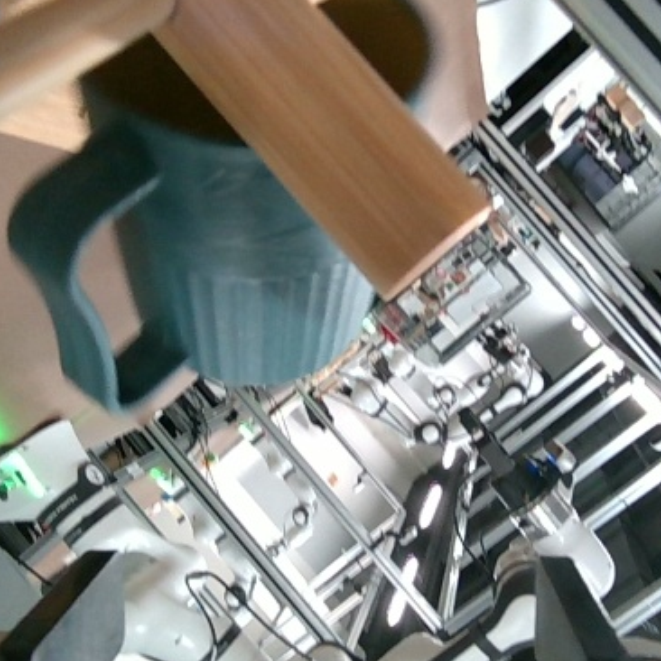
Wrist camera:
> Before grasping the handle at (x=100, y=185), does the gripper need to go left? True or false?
true
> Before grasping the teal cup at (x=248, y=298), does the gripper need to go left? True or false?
true
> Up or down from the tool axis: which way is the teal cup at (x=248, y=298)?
up
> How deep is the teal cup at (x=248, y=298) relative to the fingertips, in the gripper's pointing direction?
approx. 1.0 cm
